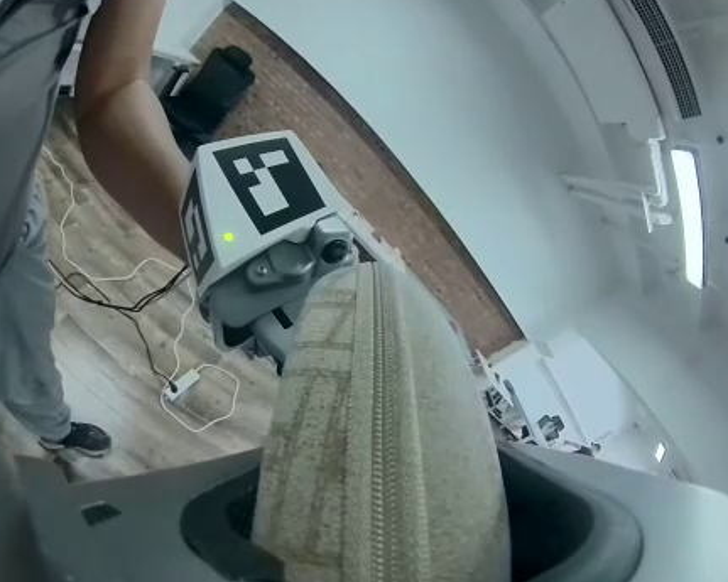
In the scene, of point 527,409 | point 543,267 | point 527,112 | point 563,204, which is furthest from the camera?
point 527,409

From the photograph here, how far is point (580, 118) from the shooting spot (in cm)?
196.2

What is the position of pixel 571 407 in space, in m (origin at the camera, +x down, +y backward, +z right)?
(2.709, -4.437, 4.862)

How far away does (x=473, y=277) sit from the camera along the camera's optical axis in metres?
3.503

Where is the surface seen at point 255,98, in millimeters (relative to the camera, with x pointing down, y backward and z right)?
(-2316, -2648, -1349)

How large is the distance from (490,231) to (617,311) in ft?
8.216

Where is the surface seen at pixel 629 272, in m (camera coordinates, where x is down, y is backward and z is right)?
(-0.396, -2.686, 4.005)

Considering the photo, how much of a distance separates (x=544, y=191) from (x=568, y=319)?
2.260 metres

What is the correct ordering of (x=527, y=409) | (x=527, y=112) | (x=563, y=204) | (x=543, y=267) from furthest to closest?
1. (x=527, y=409)
2. (x=543, y=267)
3. (x=563, y=204)
4. (x=527, y=112)

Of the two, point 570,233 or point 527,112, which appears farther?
point 570,233

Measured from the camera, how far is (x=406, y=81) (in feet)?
7.861

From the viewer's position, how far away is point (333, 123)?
277.2cm

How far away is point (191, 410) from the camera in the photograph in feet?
4.065

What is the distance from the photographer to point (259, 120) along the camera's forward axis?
2.770m

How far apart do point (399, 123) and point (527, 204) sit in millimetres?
1875

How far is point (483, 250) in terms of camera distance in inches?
125.05

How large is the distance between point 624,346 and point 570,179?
2.456m

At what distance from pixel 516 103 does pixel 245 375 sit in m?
3.786

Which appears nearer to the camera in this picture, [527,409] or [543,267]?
[543,267]

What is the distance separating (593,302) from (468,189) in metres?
2.955

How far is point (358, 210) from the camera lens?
10.553ft

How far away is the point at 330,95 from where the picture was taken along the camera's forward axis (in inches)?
103.09

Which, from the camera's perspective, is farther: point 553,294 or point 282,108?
point 553,294
